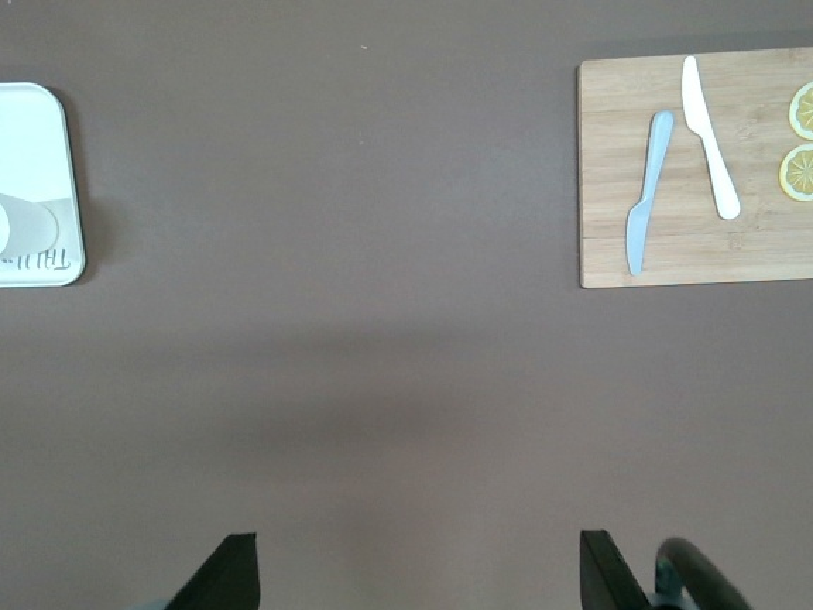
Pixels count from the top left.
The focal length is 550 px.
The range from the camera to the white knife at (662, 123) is 22.7 inches.
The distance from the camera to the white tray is 24.0 inches.
